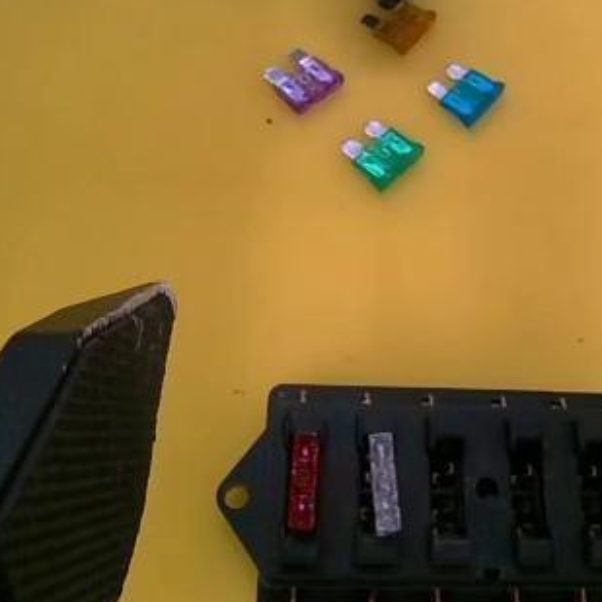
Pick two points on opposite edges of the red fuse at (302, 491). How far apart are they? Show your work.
True span ≈ 1.8 cm
Edge pixels: (300, 533), (306, 433)
Apparent span = √((306 − 300)² + (533 − 433)²) = 100 px
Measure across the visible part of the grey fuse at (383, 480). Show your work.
True span ≈ 1.9 cm
Edge pixels: (379, 432), (389, 535)
Apparent span = √((389 − 379)² + (535 − 432)²) = 103 px
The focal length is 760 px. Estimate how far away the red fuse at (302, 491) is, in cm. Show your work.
Depth = focal length × true span / apparent span = 760 × 1.8 / 100 = 13.7 cm
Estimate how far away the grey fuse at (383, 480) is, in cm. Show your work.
Depth = focal length × true span / apparent span = 760 × 1.9 / 103 = 14.0 cm
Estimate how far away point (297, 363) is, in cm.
18.6
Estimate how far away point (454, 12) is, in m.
0.24
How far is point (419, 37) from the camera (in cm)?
23.6
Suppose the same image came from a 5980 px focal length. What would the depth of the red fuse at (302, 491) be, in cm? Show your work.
Depth = focal length × true span / apparent span = 5980 × 1.8 / 100 = 107.6 cm
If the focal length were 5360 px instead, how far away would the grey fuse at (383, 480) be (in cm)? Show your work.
Depth = focal length × true span / apparent span = 5360 × 1.9 / 103 = 98.9 cm
